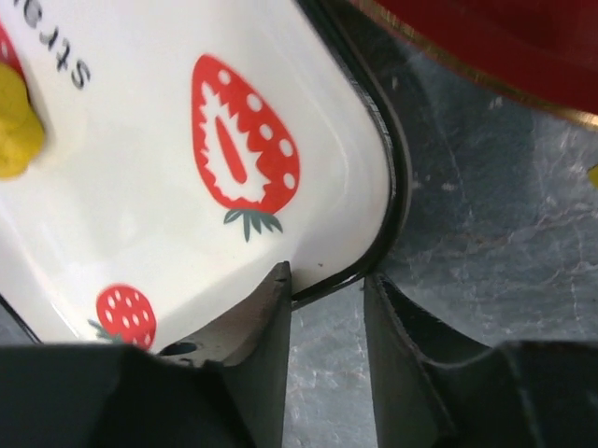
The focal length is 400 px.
Operator: What depth does the camera see point [528, 377] at?
A: 5.5 cm
B: 1.8 cm
C: 3.1 cm
Robot: C
Operator: What depth does the camera see point [313, 88] at?
A: 13.2 cm
B: 19.3 cm
Robot: A
Operator: What depth does the camera see point [179, 208] at?
A: 18.0 cm
B: 8.9 cm
C: 36.4 cm
Robot: A
Operator: What depth does the camera see point [430, 46] at?
A: 115.4 cm
B: 52.6 cm
C: 10.9 cm
D: 24.0 cm
Robot: C
Operator: What depth does the camera see point [404, 346] at?
A: 7.3 cm
B: 14.6 cm
Robot: A
Operator: What depth does the camera see point [429, 297] at?
A: 7.3 cm
B: 14.5 cm
C: 3.7 cm
D: 1.9 cm
Robot: B
